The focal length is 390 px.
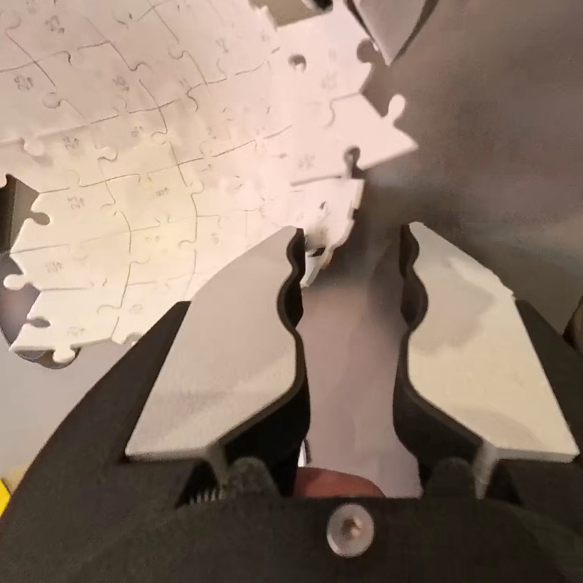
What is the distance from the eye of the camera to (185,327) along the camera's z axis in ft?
0.30

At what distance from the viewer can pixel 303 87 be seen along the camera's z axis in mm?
113

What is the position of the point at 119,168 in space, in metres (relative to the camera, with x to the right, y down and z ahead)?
(-0.068, -0.051, 0.166)

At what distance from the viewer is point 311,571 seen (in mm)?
48

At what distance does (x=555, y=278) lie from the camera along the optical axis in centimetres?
11.4

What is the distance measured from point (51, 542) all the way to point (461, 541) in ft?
0.17

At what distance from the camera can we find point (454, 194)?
5.00 inches

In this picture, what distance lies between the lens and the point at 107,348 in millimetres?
260

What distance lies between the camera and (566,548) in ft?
0.15

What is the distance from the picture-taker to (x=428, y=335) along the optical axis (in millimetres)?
80

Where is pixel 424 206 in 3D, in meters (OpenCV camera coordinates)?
(0.049, -0.031, 0.134)

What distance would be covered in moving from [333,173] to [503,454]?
8.3 centimetres

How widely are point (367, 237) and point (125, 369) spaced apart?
9.8 cm

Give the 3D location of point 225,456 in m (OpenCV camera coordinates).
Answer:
(-0.010, 0.026, 0.067)

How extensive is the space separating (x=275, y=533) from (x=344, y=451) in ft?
0.42

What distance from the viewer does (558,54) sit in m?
0.10
